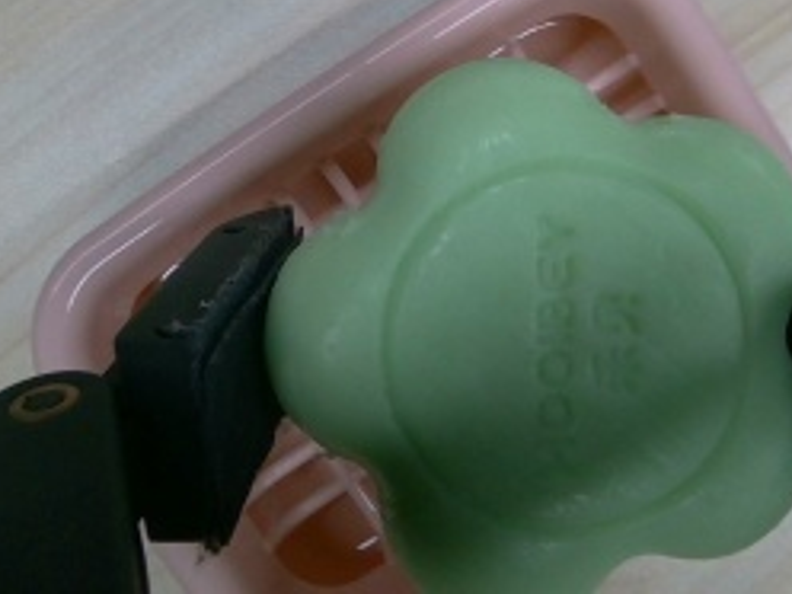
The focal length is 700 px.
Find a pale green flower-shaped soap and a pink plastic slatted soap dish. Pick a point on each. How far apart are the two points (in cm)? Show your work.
Pale green flower-shaped soap: pixel (528, 356), depth ≈ 7.1 cm
Pink plastic slatted soap dish: pixel (586, 7), depth ≈ 11.8 cm
Difference across the image ≈ 5.1 cm
Depth difference = 11.8 − 7.1 = 4.7 cm
Total distance = √(difference across the image² + depth difference²) = √(5.1² + 4.7²) = 6.9 cm
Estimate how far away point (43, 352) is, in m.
0.108
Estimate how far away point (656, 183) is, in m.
0.071
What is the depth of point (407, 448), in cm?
7.2
